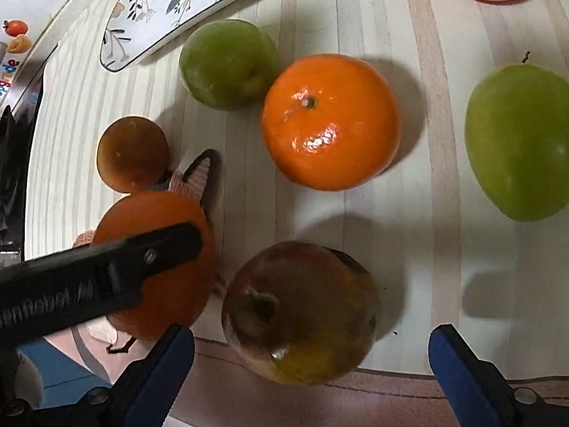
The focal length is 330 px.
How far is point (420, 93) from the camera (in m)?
0.133
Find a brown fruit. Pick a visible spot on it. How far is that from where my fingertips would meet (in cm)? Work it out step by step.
Where the fingertips would meet: pixel (312, 328), depth ≈ 12.9 cm
Brown fruit: pixel (299, 310), depth ≈ 10.8 cm
Ahead = object depth - fingertip depth = 10.8 - 12.9 = -2.1 cm
Right of the fingertips ≈ -0.5 cm
Down from the fingertips ≈ -1.3 cm
Total distance = √(ahead² + right² + down²) = √((-2.1)² + (-0.5)² + (-1.3)²) = 2.5 cm
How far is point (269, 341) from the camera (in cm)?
10.8
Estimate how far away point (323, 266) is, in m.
0.116
